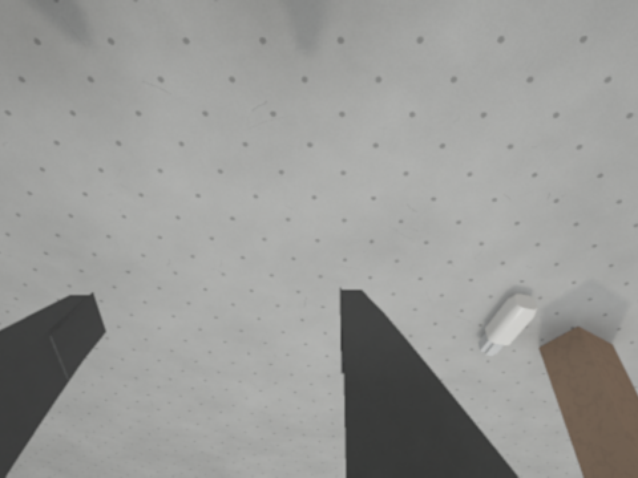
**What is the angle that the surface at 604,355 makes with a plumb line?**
Approximately 0 deg

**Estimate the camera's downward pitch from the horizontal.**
Approximately 47 deg

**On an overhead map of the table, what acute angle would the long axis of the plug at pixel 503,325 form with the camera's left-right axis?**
Approximately 81 deg

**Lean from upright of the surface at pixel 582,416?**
Approximately 0 deg

